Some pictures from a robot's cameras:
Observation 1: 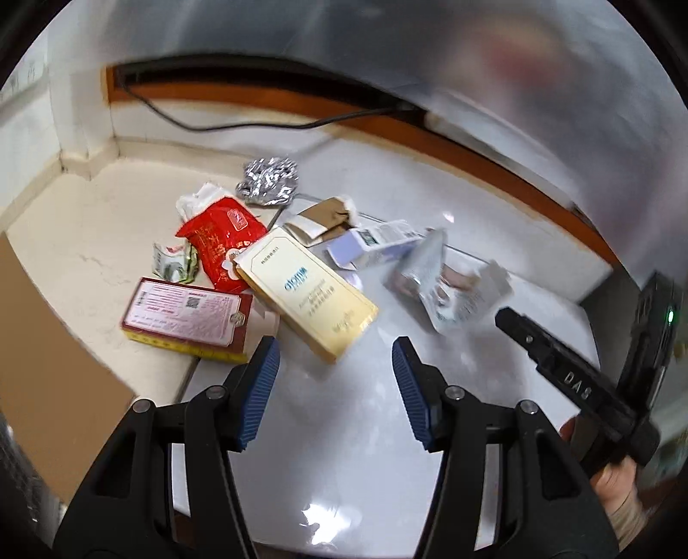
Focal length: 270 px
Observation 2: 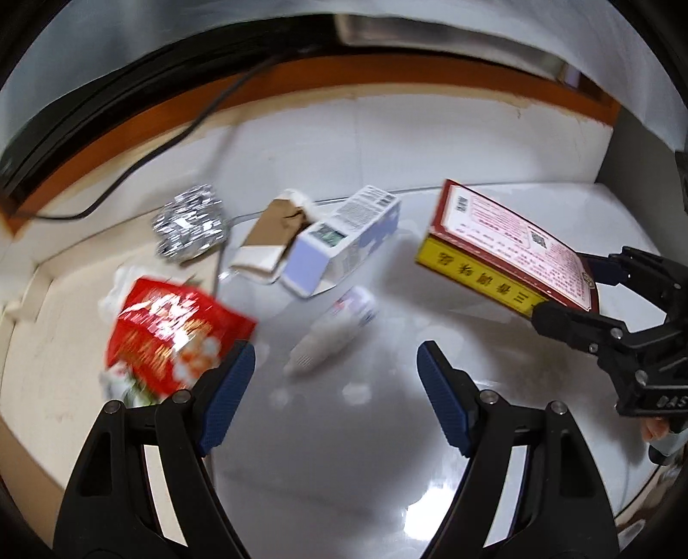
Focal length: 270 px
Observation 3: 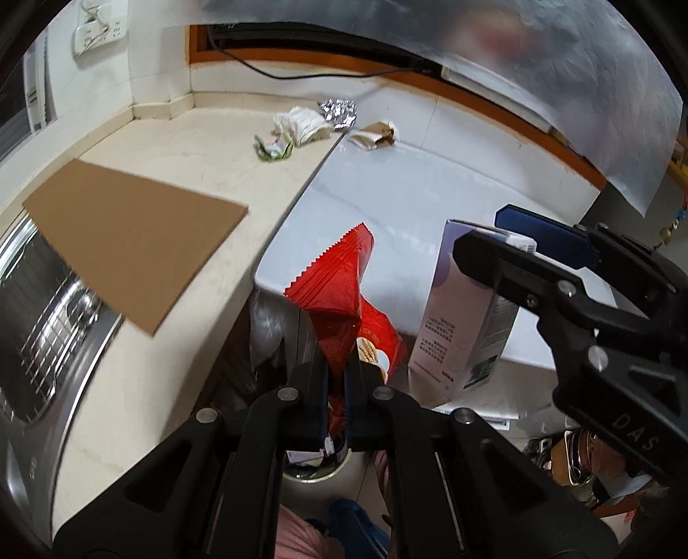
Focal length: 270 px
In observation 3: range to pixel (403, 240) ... 30.7cm
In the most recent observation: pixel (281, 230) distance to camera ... 28.4cm
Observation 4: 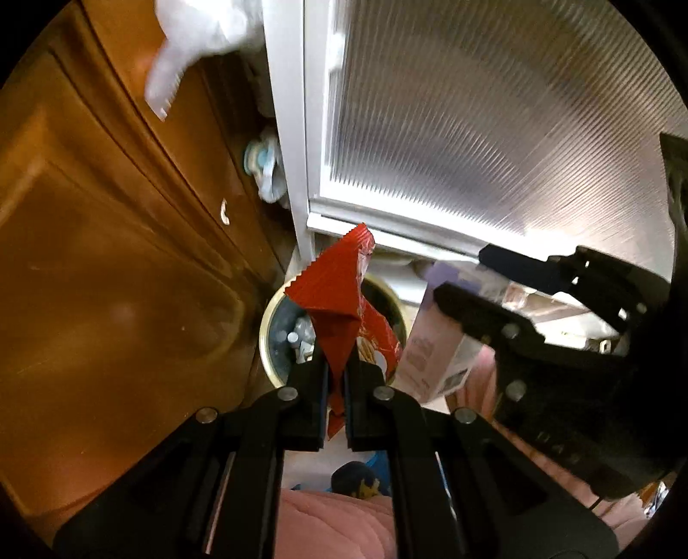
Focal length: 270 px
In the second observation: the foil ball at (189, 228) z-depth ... 21.7cm
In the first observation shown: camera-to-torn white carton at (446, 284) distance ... 34.7cm
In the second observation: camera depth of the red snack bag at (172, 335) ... 14.7cm
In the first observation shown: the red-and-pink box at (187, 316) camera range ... 20.8cm
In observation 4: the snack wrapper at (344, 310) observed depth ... 10.3cm
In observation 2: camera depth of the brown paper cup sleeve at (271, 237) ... 20.8cm
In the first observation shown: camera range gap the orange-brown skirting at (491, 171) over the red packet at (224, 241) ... 4.5cm
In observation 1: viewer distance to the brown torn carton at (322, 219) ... 33.4cm
